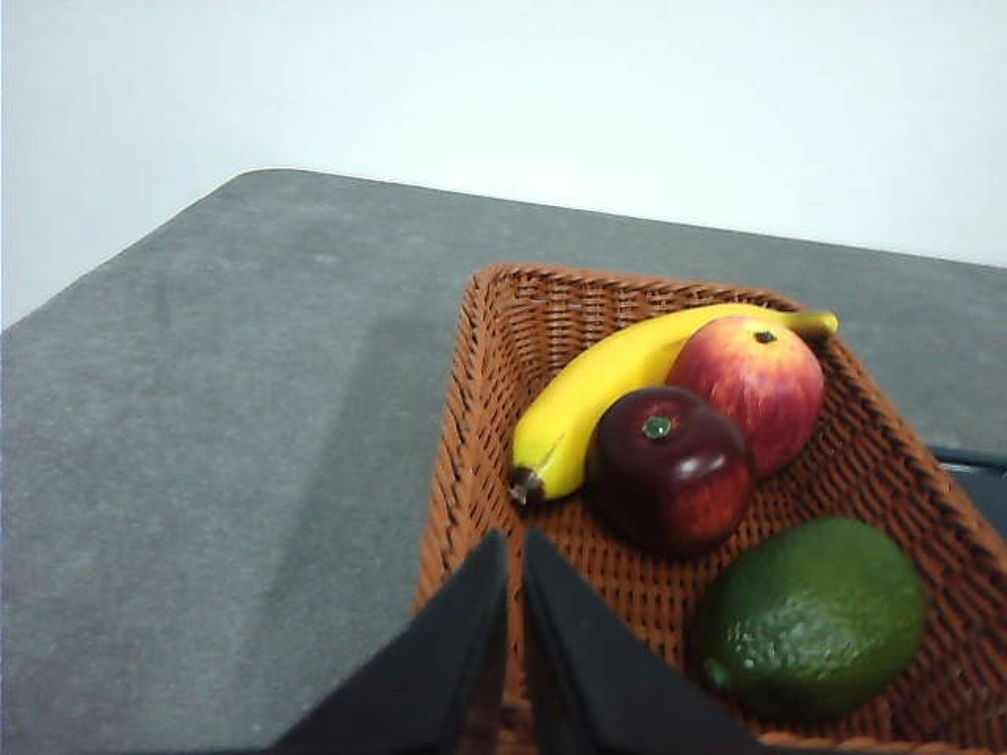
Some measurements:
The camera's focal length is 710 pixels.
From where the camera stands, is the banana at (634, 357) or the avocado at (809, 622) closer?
The avocado.

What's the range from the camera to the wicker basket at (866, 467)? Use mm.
307 mm.

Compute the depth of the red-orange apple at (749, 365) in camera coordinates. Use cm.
31.3 cm.

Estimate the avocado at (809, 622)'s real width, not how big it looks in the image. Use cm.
7.5 cm.

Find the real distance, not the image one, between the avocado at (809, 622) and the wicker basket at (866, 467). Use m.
0.117 m.

